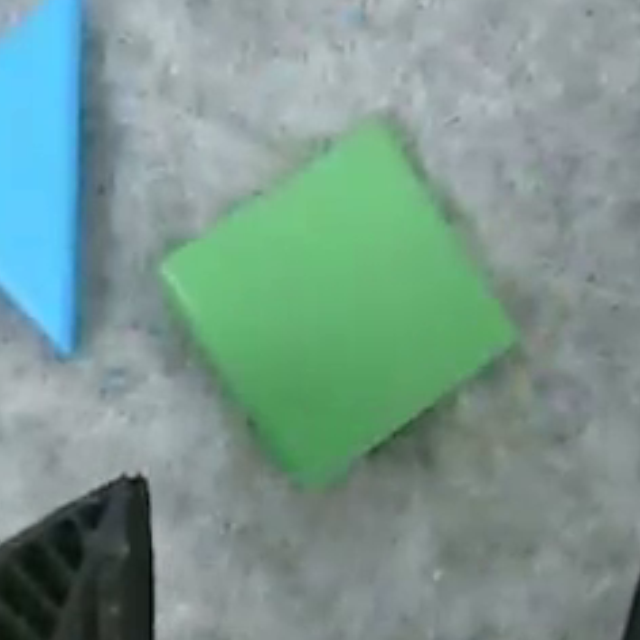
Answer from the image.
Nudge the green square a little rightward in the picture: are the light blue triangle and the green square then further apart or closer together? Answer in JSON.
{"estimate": "further apart"}
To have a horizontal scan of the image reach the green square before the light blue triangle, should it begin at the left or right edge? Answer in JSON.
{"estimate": "right"}
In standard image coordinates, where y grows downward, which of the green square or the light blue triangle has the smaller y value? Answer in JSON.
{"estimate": "the light blue triangle"}
